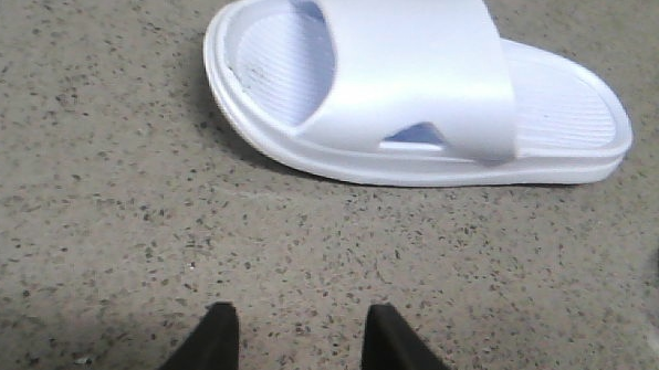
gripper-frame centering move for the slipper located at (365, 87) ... Right by 2.6cm and up by 3.3cm
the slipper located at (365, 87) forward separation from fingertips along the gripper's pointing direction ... 11.8cm
